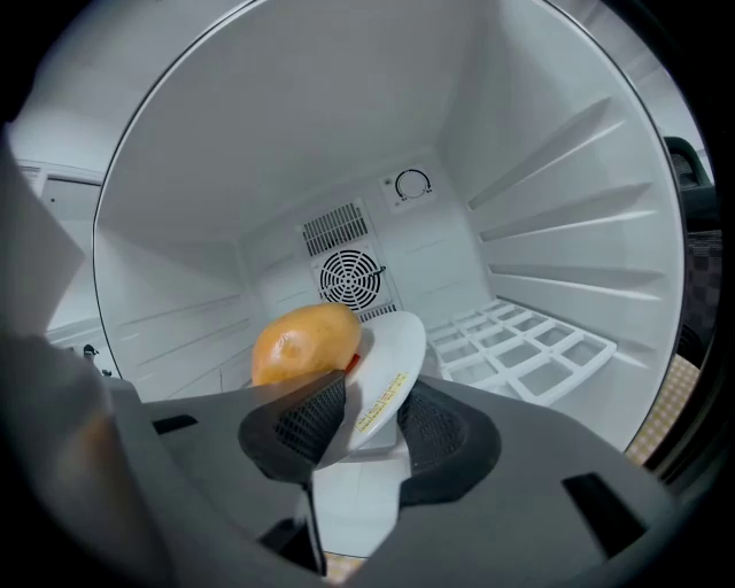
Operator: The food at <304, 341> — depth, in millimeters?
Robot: About 108mm.
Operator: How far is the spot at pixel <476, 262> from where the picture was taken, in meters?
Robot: I'd estimate 0.212m.
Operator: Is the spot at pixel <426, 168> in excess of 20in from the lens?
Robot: No
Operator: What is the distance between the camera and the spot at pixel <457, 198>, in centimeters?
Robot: Roughly 20.2cm.
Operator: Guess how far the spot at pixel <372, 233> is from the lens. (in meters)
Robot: The camera is 0.227m from the spot at pixel <372, 233>.
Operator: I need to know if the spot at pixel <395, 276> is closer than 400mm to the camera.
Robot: Yes
